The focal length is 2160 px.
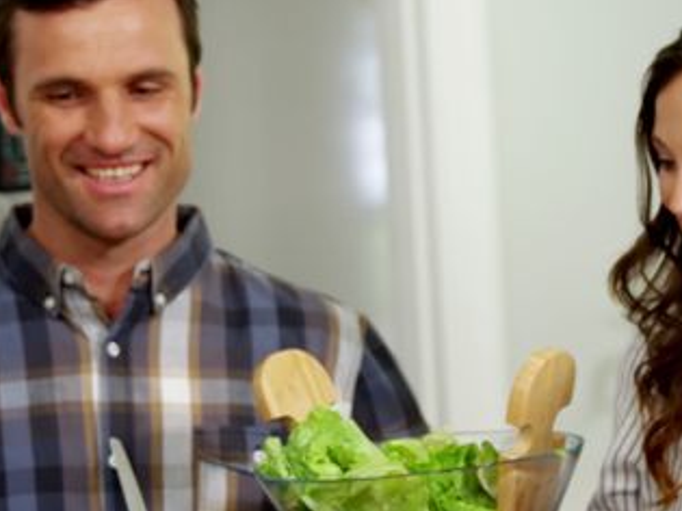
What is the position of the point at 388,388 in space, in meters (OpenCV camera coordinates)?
(0.05, 0.15, 2.42)

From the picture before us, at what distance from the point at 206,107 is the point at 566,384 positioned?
174 centimetres

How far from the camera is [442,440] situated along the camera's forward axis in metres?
1.74

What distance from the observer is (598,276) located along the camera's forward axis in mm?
3053

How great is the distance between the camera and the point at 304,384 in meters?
1.86

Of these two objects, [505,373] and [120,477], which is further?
[505,373]

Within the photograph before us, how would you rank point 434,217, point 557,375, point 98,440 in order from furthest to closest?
point 434,217
point 98,440
point 557,375

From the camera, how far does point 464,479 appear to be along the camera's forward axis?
165 cm

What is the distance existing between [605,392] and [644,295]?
0.90 meters

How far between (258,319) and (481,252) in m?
0.64

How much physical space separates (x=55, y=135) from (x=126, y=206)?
111 millimetres

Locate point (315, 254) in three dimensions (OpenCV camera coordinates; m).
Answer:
(-0.04, 0.00, 3.31)

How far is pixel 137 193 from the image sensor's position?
2.37m

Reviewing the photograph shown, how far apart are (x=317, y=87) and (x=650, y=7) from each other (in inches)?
22.1

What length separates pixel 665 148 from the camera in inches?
77.6

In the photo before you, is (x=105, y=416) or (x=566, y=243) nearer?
(x=105, y=416)

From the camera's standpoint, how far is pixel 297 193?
3346 mm

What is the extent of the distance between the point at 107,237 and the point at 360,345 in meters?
0.31

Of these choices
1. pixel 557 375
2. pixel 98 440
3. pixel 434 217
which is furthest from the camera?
pixel 434 217

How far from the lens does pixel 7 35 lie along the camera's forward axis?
2.43 metres

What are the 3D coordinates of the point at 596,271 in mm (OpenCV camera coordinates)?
(362, 23, 3053)

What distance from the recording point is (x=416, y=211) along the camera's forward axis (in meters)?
2.98

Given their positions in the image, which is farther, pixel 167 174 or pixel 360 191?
pixel 360 191
